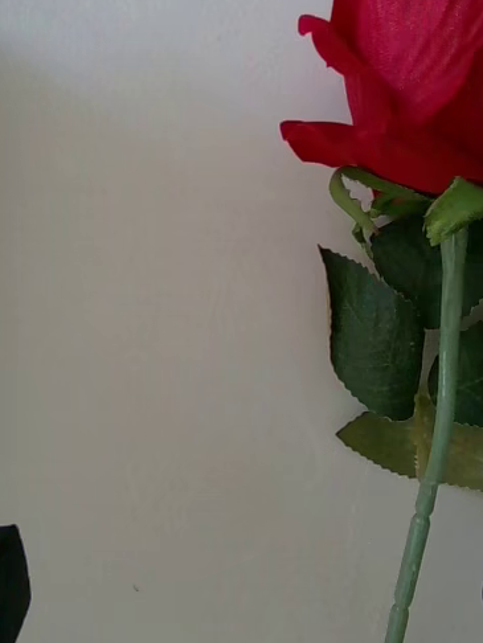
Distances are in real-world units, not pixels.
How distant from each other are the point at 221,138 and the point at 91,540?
0.145 meters

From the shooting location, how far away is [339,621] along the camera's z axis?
0.187m

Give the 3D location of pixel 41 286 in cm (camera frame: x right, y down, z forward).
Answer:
(-6.7, -1.2, 17.6)

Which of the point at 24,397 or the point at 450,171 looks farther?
the point at 24,397

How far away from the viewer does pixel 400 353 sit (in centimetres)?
15.2

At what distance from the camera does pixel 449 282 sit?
135 millimetres

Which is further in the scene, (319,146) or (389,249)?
(389,249)

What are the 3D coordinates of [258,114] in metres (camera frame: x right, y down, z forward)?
(0.006, -0.068, 0.165)

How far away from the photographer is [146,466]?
183mm

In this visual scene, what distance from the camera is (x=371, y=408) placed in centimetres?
15.8

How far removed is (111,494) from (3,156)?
12.0 cm

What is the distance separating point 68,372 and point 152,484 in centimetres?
4.8

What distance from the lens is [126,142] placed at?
6.61 inches

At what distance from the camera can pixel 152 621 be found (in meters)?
0.191

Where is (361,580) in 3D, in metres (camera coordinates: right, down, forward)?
(0.042, 0.090, 0.185)

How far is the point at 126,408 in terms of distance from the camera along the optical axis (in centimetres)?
18.0

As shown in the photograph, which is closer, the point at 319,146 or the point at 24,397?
the point at 319,146

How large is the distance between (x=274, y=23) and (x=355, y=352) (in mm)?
109

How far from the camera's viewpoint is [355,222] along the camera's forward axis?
16.8cm

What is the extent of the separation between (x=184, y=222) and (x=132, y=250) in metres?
0.020
